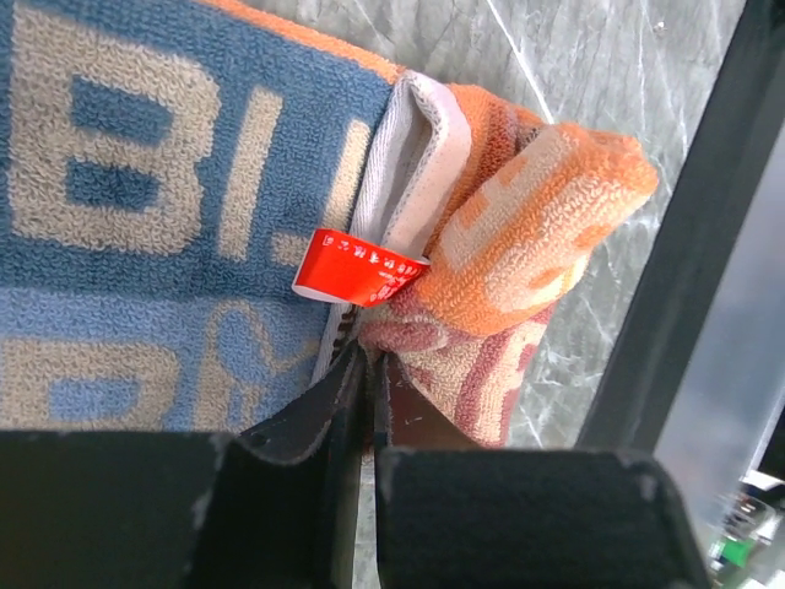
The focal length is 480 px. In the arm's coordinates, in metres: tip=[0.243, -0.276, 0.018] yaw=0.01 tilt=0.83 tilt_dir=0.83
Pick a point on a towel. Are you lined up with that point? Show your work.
Towel: at (180, 135)
Going straight down, the gripper lands at: (365, 350)
Offset right in the image ≈ -0.049 m
Offset up in the image ≈ 0.064 m
Image right, in the arm's axes = (cos(yaw), sin(yaw)) = (cos(0.01), sin(0.01)) = (1.000, 0.010)
Image up, in the arm's axes = (-sin(yaw), cos(yaw)) = (-0.010, 1.000)
Move = offset right × image right + offset up × image up = -0.049 × (1.000, 0.010) + 0.064 × (-0.010, 1.000) = (-0.050, 0.064) m
Goal = tip + move = (0.243, -0.276) + (-0.050, 0.064) = (0.193, -0.212) m
Length of the move = √((-0.050)² + 0.064²) = 0.081 m
Lined up (within 0.02 m)? 0.081 ≥ 0.02, so no
